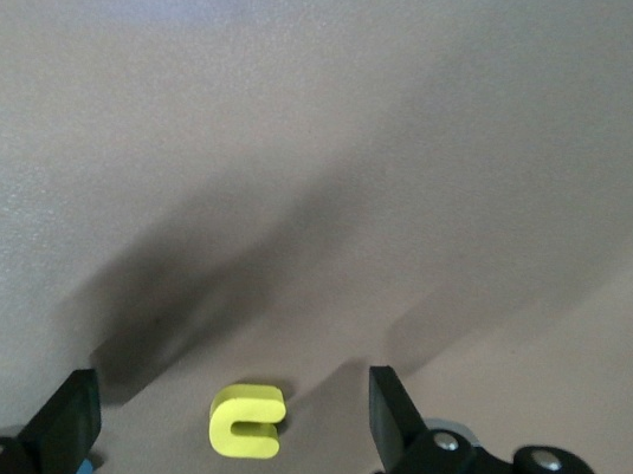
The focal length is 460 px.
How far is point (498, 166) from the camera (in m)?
0.14
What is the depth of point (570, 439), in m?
0.17
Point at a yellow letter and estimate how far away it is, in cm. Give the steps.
Position in the image: (245, 411)
Edge pixels: (245, 456), (249, 384)
Size in pixels = sqrt((249 - 245)^2 + (456 - 384)^2) = 72 px
Actual size: about 2.4 cm
Depth = focal length * actual size / size in pixels = 460 * 2.4 / 72 = 15.3 cm
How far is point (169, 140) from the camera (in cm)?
13.3
